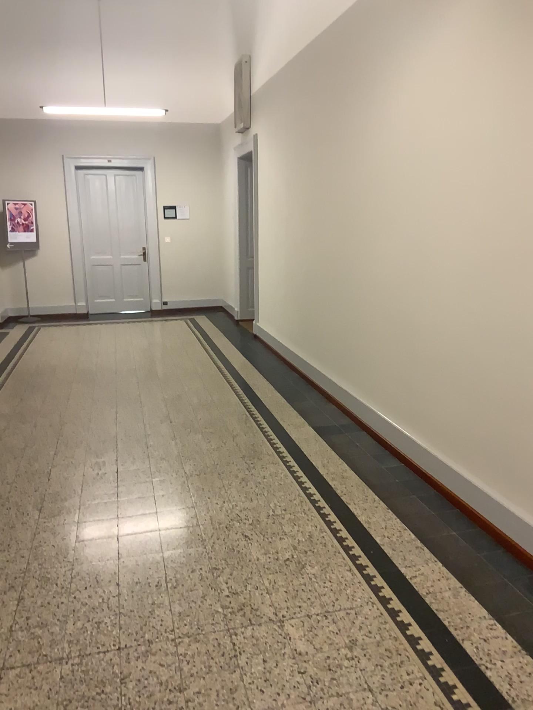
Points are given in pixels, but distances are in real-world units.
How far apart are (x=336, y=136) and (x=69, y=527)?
3.43 metres

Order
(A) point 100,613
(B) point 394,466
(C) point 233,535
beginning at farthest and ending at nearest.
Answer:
(B) point 394,466, (C) point 233,535, (A) point 100,613

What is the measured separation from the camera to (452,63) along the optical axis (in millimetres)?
3023

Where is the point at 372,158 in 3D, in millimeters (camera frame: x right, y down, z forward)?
(726, -1289, 4020)

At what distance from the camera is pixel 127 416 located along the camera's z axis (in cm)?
458

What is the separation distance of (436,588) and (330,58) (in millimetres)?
3961

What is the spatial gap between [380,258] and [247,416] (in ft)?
5.14

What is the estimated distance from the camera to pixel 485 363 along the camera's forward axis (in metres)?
2.90

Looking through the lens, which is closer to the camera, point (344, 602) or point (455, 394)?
point (344, 602)

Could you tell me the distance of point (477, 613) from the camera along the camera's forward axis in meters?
2.28

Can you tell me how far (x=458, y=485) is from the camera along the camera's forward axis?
3143 mm

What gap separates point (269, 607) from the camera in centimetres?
235

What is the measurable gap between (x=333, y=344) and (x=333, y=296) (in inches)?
15.7

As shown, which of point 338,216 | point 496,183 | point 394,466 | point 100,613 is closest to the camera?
point 100,613

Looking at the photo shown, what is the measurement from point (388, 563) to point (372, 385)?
5.85 ft

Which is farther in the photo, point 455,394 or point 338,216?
point 338,216

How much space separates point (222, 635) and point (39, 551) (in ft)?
3.46

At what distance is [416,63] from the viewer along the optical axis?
338cm

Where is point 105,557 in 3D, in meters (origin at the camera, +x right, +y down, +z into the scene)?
(-0.73, 0.96, 2.68)

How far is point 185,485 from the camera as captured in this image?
342cm

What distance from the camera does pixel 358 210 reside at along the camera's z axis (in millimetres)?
4293

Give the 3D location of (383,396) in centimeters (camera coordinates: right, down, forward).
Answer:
(82, 34, 409)

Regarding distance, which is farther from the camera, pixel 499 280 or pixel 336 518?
pixel 336 518
